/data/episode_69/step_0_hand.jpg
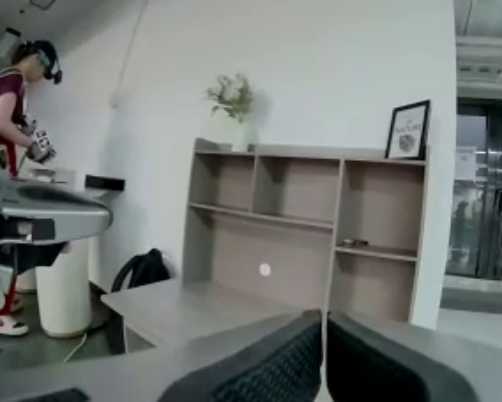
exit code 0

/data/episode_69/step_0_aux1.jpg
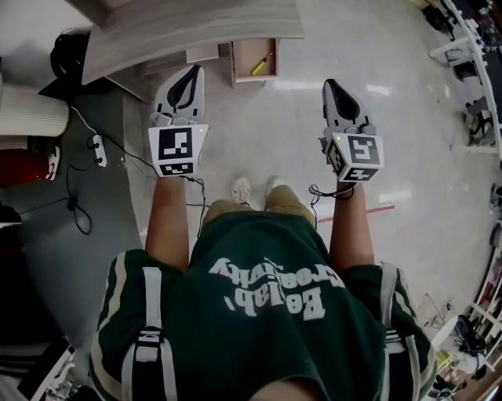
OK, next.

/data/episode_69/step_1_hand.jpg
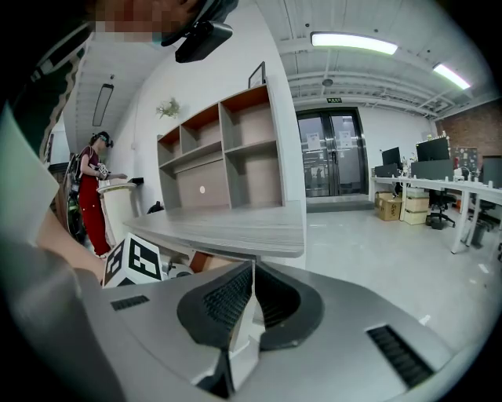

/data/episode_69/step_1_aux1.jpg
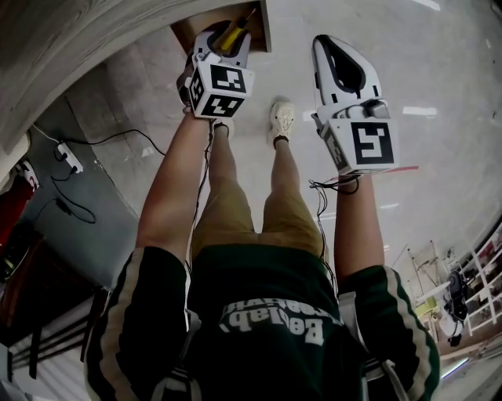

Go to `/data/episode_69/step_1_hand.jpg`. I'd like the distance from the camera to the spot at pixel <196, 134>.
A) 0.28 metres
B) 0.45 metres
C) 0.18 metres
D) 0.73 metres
D) 0.73 metres
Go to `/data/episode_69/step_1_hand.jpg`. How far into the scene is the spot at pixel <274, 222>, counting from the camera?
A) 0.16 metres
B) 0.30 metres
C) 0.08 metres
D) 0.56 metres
B) 0.30 metres
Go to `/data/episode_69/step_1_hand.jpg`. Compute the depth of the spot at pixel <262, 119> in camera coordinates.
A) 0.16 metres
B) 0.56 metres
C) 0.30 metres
B) 0.56 metres
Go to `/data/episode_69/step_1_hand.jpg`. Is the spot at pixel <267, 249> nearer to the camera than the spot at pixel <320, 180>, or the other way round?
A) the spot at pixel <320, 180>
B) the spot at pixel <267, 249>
B) the spot at pixel <267, 249>
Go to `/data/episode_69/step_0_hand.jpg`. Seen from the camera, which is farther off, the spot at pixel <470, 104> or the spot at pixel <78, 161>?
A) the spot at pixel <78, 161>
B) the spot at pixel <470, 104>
B) the spot at pixel <470, 104>
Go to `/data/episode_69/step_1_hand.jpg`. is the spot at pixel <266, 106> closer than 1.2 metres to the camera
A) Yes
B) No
A) Yes
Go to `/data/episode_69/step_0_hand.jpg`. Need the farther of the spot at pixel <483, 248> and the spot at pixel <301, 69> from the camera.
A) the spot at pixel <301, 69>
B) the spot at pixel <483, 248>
B) the spot at pixel <483, 248>
